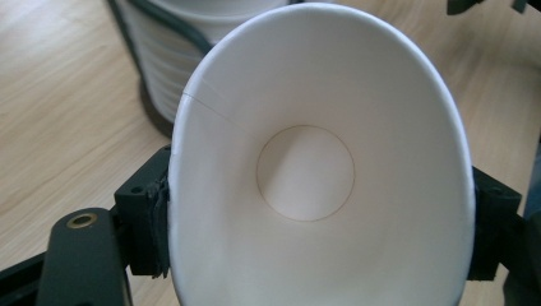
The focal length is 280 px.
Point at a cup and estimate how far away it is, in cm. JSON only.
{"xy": [319, 172], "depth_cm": 13.5}
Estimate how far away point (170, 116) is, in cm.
21.0
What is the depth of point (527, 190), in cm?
28.6
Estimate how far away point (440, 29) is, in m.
0.360
